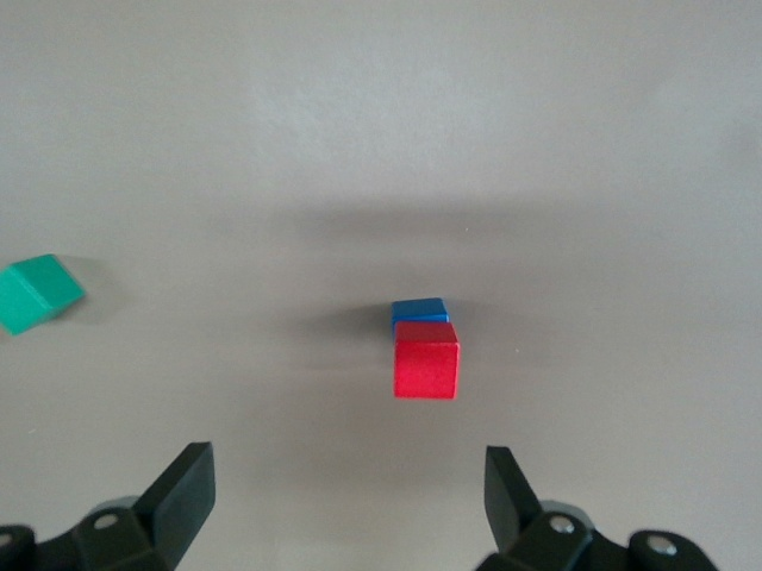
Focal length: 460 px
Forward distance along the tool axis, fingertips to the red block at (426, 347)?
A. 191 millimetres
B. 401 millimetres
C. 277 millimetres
A
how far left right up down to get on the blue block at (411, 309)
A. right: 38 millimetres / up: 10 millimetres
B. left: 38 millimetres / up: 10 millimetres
A
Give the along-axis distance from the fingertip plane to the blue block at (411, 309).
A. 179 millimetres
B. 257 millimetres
B
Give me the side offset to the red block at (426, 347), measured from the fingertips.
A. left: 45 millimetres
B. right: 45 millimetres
B
